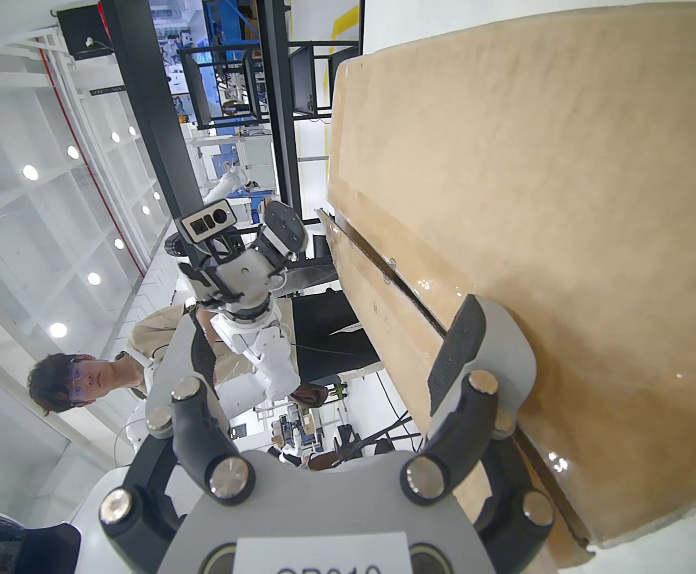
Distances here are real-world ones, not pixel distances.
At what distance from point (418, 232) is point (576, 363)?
87mm

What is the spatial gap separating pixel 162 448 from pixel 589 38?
157mm

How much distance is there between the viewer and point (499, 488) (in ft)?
0.217

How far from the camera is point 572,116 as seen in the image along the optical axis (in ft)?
0.204

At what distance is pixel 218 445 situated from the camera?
0.064m

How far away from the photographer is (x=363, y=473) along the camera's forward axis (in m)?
0.060

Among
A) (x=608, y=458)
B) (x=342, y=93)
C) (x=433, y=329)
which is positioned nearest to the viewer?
(x=608, y=458)

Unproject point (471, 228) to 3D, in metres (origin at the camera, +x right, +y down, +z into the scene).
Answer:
(0.051, -0.022, 0.102)

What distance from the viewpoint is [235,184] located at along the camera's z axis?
175.7 centimetres

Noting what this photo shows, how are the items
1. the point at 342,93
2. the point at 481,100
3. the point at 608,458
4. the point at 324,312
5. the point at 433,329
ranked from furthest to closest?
the point at 324,312 → the point at 342,93 → the point at 433,329 → the point at 481,100 → the point at 608,458

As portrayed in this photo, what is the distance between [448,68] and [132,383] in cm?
132.6

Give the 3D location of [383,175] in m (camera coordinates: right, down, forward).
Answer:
(0.026, -0.068, 0.163)

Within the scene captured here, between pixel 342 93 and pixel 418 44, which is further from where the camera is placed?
pixel 342 93

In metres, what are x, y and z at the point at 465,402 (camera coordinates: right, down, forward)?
(0.034, 0.032, 0.071)

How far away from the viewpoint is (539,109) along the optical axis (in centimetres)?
6.9

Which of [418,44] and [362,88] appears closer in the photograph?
[418,44]

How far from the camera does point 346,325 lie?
0.983 m

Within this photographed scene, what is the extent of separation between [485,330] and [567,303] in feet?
0.076

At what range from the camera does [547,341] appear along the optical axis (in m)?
0.078

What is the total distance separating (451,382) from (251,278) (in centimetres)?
25.7

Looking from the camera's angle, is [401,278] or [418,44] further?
[401,278]

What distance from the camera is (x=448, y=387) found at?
7.9 cm

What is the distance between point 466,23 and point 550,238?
346 millimetres
